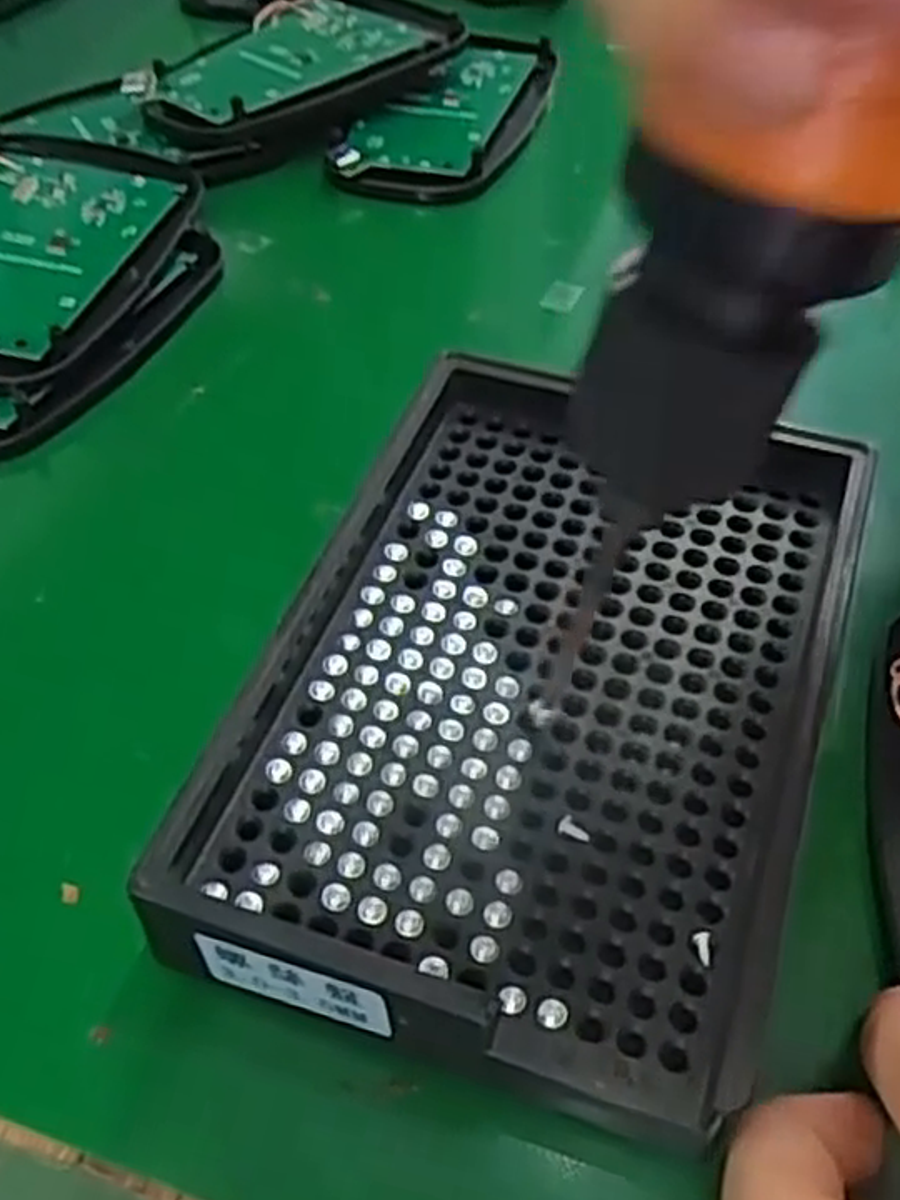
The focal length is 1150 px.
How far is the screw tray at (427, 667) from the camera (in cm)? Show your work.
Edges: (567, 381), (416, 1052)
Real size: about 12.2 cm
Size in the image = sqrt((567 - 416)^2 + (1052 - 381)^2) = 688 px
Distance from the camera = focal length * real size / size in the image = 1150 * 12.2 / 688 = 20.4 cm
